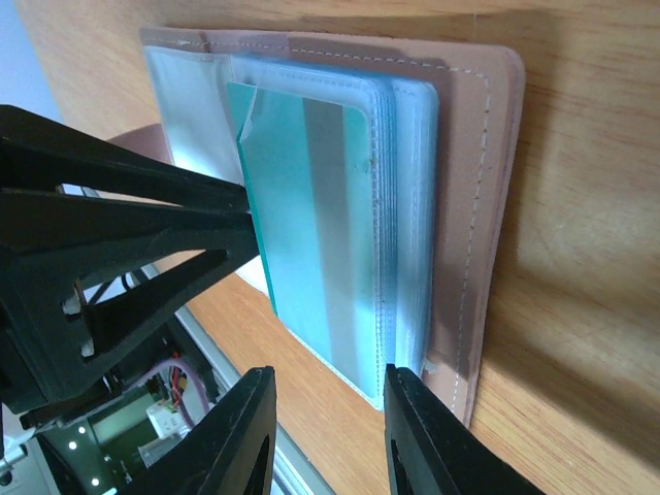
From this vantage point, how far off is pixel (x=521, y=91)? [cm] Approx. 6.1 centimetres
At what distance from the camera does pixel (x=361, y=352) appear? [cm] Approx. 10.7 centimetres
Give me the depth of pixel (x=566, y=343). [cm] Approx. 7.5 centimetres
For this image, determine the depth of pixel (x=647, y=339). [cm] Approx. 6.4 centimetres
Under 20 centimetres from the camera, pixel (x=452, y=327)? Yes
